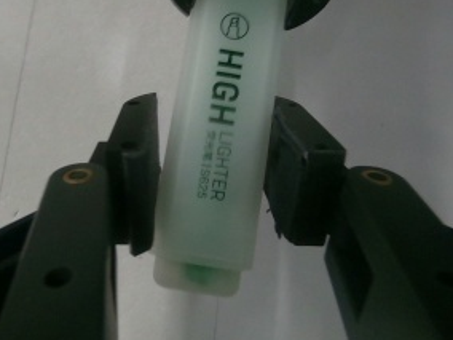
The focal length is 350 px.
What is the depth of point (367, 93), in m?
0.13
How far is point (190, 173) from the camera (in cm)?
7.3
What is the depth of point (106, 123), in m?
0.14
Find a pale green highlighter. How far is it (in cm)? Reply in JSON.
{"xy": [209, 195], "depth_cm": 7.3}
